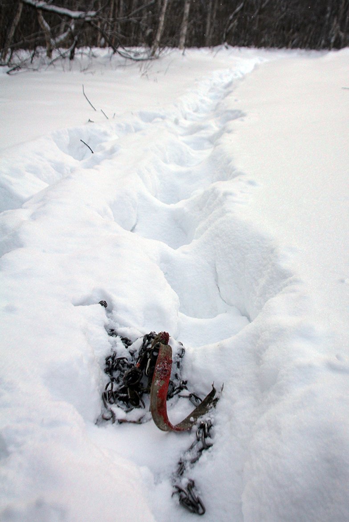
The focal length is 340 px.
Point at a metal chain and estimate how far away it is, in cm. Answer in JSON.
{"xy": [187, 461], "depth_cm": 102.5}
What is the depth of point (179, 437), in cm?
106.2
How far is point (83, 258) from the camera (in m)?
1.36
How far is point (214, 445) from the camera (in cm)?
103.9
